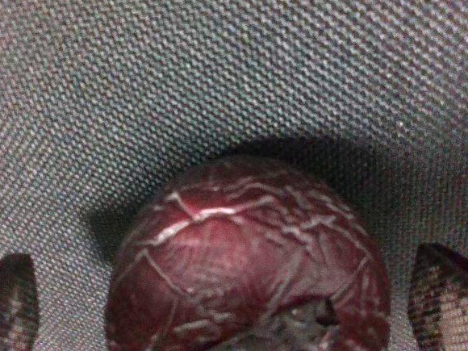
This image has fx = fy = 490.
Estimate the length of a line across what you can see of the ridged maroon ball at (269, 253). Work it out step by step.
Actual span ≈ 4.9 cm
Edge pixels: (119, 253), (378, 253)
Span in the image = 378 - 119 = 259 px
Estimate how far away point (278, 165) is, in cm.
10.0
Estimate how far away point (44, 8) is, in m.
0.105
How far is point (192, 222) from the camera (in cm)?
8.7
